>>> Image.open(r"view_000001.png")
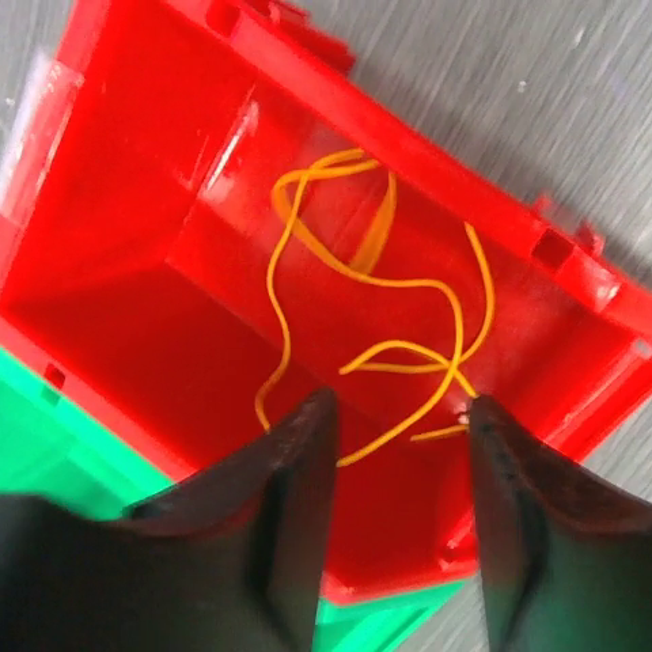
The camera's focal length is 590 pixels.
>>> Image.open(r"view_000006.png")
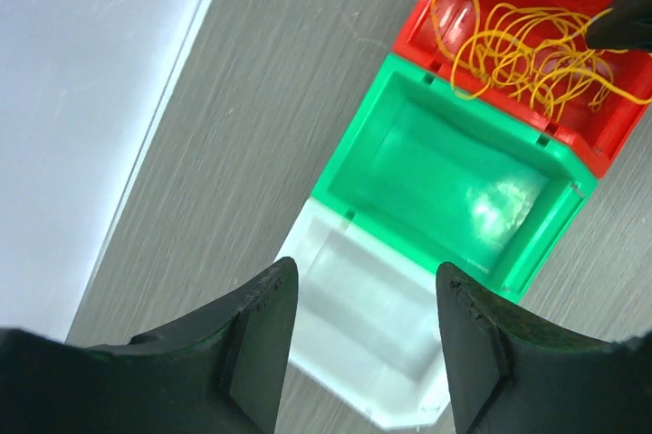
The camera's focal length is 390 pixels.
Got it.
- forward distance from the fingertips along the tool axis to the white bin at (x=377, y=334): 2.8 inches.
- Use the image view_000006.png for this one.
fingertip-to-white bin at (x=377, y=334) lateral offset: 0.3 inches right.
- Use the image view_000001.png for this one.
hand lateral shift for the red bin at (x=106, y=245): 3.9 inches left.
